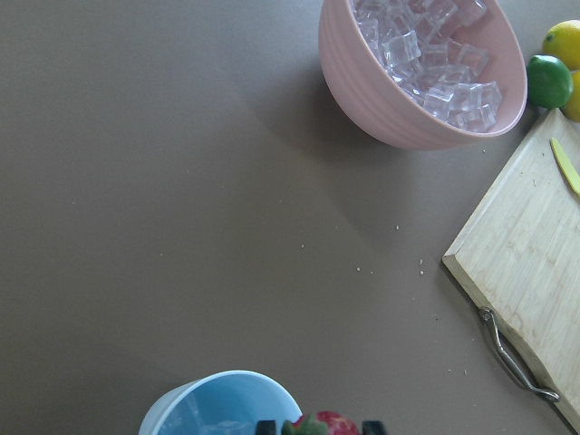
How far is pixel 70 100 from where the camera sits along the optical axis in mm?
279

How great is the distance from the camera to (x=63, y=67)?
28.3 centimetres

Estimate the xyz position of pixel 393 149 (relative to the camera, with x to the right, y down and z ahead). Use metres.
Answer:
(0.101, -0.069, 0.411)

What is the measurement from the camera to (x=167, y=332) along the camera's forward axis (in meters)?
0.265

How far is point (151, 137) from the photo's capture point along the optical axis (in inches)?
11.72

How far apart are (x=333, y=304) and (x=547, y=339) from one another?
0.797ft

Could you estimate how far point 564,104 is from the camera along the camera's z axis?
1.768 ft

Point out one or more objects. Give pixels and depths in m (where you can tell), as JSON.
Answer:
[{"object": "pink bowl", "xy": [399, 113], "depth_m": 0.305}, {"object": "strawberry", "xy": [326, 424]}]

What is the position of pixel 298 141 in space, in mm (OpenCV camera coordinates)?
(7, -66, 358)

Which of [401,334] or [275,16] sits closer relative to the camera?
[401,334]

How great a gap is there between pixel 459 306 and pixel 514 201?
0.479 feet

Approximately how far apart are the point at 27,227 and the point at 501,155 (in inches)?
18.84

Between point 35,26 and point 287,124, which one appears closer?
point 35,26

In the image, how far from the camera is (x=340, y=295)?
0.333 meters

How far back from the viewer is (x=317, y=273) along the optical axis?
1.081 feet

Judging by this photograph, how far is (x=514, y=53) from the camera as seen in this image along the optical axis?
0.388 m

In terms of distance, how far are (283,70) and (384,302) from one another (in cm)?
22.0

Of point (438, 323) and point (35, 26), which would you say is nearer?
point (35, 26)
